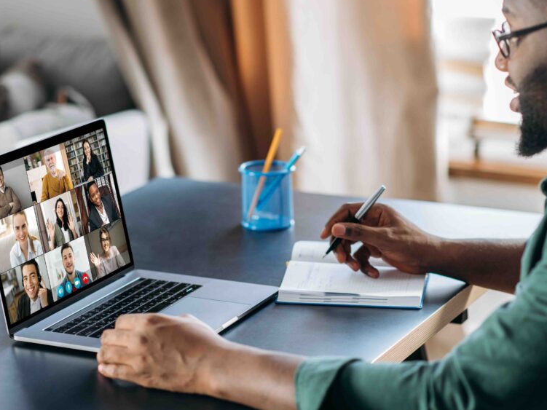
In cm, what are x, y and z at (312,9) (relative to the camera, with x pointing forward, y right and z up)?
(281, 13, 63)

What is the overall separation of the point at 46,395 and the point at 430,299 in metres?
0.58

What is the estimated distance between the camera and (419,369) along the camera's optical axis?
0.95 metres

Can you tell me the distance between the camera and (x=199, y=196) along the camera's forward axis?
1858mm

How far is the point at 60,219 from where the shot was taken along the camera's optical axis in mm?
1262

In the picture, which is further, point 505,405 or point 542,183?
point 542,183

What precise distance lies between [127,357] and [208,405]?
5.2 inches

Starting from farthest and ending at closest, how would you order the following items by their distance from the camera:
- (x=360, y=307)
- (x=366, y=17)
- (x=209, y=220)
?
1. (x=366, y=17)
2. (x=209, y=220)
3. (x=360, y=307)

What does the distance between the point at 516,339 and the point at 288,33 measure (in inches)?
82.0

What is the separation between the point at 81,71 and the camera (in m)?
3.13

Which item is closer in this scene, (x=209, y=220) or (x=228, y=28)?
(x=209, y=220)

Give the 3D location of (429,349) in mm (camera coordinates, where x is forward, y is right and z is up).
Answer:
(2463, 443, -412)

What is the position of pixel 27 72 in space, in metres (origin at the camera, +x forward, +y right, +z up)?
(3.07, -0.86, 0.46)

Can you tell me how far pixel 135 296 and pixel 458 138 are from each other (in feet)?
6.43

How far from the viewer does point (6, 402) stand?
1.06 meters

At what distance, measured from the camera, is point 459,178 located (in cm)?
303

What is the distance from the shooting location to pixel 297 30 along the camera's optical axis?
9.31ft

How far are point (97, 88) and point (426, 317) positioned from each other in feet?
6.88

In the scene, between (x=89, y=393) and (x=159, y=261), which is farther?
(x=159, y=261)

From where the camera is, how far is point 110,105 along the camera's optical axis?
3066 mm

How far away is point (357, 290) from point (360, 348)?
0.19 m

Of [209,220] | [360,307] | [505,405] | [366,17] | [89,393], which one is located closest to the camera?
[505,405]

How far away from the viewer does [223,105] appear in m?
3.02
